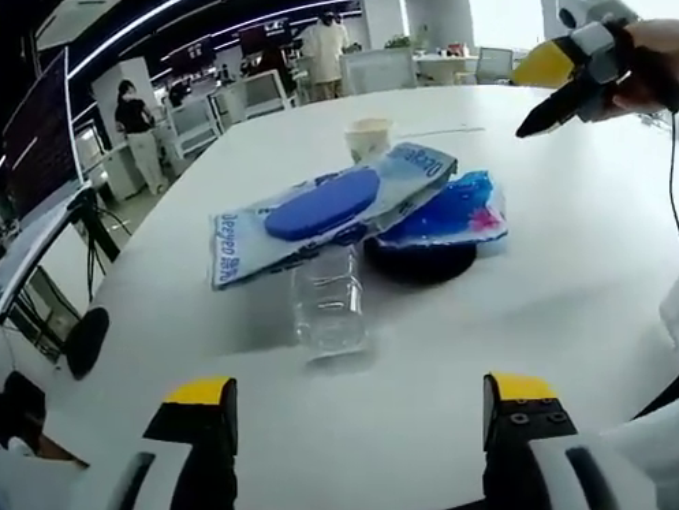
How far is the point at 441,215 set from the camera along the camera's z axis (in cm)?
27.0

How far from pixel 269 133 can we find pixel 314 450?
803 millimetres

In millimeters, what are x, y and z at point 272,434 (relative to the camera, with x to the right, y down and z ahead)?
(-49, 123, 169)

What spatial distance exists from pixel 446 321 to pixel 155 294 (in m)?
0.34

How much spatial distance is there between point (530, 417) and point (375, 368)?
13.8 centimetres

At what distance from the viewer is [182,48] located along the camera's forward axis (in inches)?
94.92

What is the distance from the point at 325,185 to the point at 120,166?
4.25 m

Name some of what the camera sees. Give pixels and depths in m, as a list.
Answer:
- paper cup (368, 137): 0.348 m
- counter (556, 297): 0.197 m

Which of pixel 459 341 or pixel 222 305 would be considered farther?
pixel 222 305

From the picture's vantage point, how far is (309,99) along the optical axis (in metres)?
2.63

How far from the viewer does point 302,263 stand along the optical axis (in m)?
0.21

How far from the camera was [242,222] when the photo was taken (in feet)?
0.85

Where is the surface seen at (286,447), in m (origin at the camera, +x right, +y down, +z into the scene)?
(-0.038, 0.129, 0.160)

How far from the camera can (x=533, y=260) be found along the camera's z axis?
0.23m

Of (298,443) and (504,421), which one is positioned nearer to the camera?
(504,421)

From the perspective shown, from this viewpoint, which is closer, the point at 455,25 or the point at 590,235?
the point at 590,235

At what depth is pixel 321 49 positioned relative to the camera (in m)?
2.16

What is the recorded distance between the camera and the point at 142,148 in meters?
2.72
